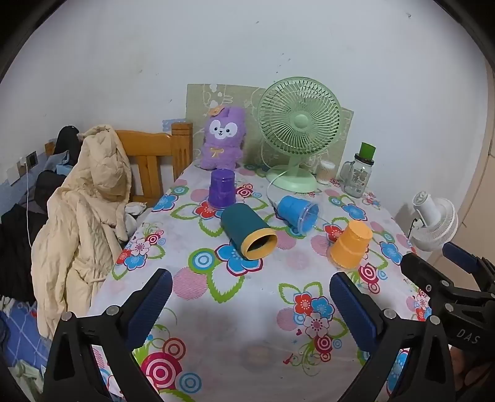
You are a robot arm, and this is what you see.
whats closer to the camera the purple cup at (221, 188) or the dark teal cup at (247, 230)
The nearer one is the dark teal cup.
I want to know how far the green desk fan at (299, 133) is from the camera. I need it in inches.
The green desk fan at (299, 133) sits about 16.5 in away.
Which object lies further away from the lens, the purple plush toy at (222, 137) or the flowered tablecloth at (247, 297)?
The purple plush toy, I'd say.
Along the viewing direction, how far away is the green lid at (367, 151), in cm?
Roughly 50.3 cm from the viewpoint.
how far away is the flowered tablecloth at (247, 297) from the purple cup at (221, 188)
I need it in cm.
That's roughly 23.6 cm.
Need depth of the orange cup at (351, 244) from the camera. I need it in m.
Around 0.296 m.
